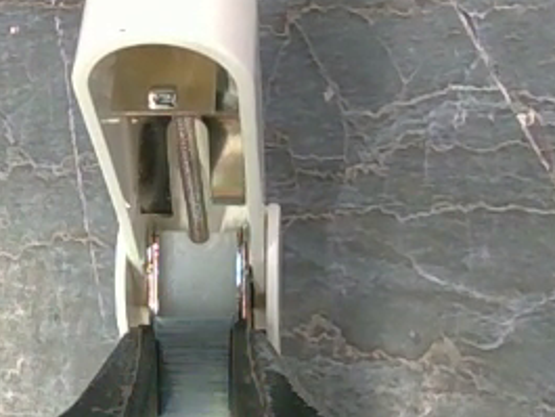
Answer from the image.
Estimate the camera's range to the stapler at (168,57).
117 mm

how far away is the stapler at (168,57) from the surface at (350,103)
62 mm

Which is at less depth: the surface at (231,166) or the surface at (86,91)?
The surface at (86,91)

Check whether the distance from the camera to the surface at (522,300) is below 100 mm.
No

Not the pixel distance, the real one: how far is the surface at (522,300) from the surface at (241,103)?
76 mm

Determine the additional camera distance of the surface at (287,300) over the surface at (241,103).
49 mm

Which is at less depth: the surface at (350,103) or the surface at (172,15)?
The surface at (172,15)

